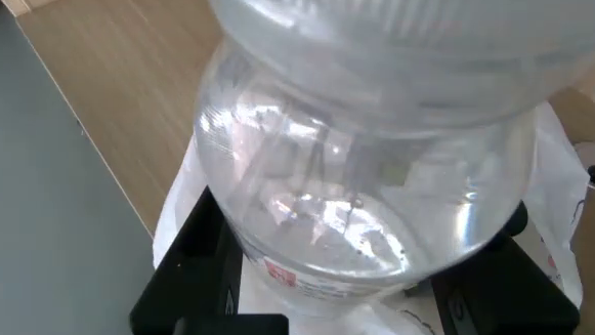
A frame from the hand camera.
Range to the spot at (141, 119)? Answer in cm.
37.4 centimetres
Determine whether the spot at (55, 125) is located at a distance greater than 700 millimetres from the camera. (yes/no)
yes
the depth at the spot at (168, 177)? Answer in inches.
13.3 inches
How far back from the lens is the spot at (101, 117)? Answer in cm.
37.5 centimetres
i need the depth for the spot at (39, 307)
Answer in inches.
35.4 inches
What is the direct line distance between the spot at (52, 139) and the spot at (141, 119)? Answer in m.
1.051 metres
